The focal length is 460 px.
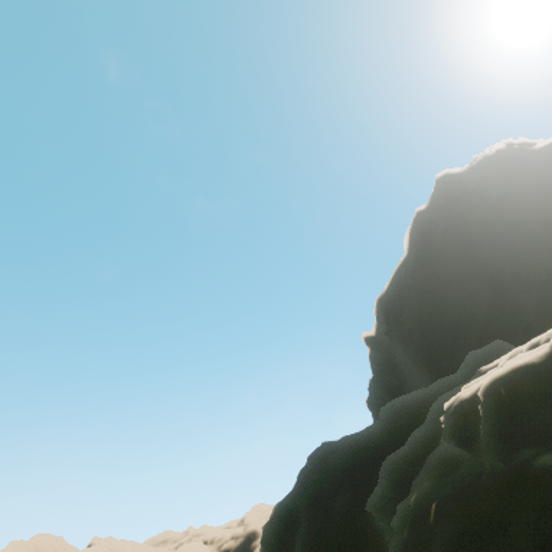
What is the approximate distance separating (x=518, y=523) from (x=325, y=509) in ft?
53.5

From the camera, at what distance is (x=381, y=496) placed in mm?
17005

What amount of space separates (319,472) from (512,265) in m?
22.3

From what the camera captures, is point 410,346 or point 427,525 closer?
point 427,525

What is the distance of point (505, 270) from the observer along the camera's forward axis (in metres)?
35.1

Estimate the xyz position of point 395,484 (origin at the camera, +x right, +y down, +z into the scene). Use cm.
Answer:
(432, 743, 1604)

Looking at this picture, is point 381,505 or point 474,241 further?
point 474,241

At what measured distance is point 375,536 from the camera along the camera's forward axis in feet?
68.0

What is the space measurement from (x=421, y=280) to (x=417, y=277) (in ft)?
1.57

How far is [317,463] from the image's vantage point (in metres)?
25.3

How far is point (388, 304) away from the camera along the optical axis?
45136mm

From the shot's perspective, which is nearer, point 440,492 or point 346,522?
point 440,492

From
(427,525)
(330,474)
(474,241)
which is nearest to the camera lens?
(427,525)

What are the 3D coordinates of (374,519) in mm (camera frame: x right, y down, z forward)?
(4660, 11324, 21132)

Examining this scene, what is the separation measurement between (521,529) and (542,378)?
2888 mm

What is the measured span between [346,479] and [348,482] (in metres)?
0.16

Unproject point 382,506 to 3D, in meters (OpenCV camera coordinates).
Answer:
(4.06, 8.60, 16.91)

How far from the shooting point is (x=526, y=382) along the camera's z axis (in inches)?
350

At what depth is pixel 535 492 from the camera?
871cm

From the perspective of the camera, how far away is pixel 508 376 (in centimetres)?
902

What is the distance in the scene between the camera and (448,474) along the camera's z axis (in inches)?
453

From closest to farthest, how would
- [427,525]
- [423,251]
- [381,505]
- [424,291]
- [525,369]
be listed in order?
[525,369] < [427,525] < [381,505] < [424,291] < [423,251]

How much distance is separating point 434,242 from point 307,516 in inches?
1049
